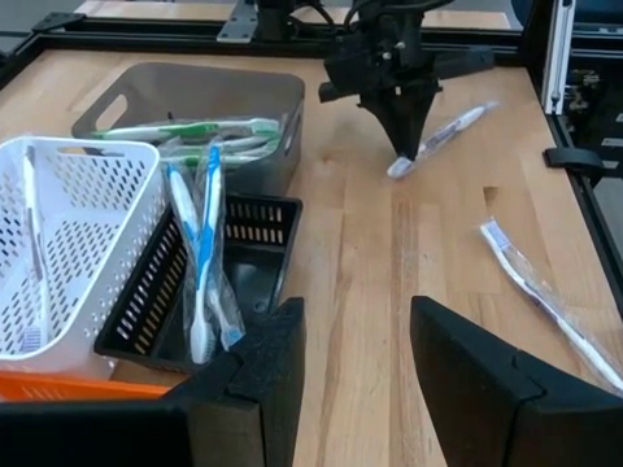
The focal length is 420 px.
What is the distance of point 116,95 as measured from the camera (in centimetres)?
43.0

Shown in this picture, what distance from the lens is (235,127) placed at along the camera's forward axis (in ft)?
1.473

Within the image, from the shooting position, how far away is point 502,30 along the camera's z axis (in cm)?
60.6

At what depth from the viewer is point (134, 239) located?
31.0 cm

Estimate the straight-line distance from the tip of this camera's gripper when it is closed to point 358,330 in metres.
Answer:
0.231

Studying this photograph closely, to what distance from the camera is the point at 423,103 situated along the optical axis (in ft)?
1.368

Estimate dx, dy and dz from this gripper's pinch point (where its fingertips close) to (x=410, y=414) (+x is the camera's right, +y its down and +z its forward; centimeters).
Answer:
(5.8, 10.5, 17.9)

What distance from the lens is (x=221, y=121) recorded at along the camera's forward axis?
44.4 cm

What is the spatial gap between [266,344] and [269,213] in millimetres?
287

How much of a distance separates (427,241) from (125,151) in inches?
10.97

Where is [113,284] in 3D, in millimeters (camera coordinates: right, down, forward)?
(-136, 35, 289)

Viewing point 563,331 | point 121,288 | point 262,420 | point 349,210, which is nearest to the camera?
point 262,420

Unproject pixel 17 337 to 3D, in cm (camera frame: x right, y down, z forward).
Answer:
(-23.2, 8.3, 33.1)

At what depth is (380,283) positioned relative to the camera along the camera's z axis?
35.9cm

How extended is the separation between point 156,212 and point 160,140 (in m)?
0.115

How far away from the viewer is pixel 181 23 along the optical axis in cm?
65.2

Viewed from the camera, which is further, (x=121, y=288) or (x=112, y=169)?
(x=112, y=169)

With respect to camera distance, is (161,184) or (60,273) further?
(60,273)

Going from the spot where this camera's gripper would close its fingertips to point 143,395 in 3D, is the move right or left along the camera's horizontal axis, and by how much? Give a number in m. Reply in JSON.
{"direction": "left", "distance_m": 0.111}

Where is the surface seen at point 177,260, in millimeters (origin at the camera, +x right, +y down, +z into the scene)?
(-113, 23, 355)

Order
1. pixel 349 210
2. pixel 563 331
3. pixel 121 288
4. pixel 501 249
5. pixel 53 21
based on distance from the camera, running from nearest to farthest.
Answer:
pixel 121 288 → pixel 563 331 → pixel 501 249 → pixel 349 210 → pixel 53 21

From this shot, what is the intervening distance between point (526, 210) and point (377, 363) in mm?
222

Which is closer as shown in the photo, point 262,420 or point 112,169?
point 262,420

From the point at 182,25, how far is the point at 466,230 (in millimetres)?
535

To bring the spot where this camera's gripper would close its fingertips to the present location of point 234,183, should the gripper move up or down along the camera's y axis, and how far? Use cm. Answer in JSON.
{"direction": "up", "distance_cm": 6.3}

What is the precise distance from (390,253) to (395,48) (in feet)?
0.606

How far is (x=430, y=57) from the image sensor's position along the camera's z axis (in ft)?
1.252
